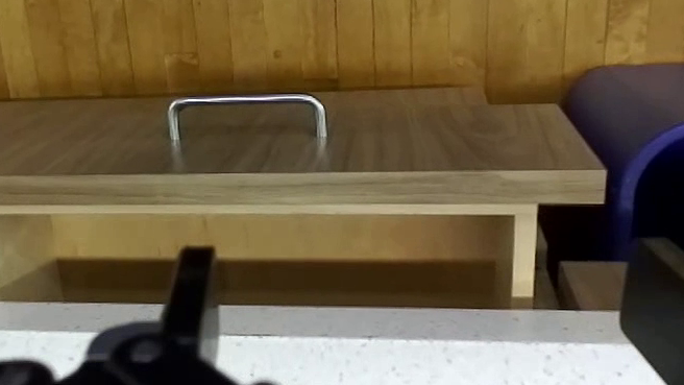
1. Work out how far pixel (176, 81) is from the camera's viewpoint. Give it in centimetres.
127.5
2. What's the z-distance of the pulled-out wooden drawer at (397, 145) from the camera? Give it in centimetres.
49.0
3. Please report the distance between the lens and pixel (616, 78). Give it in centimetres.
106.6
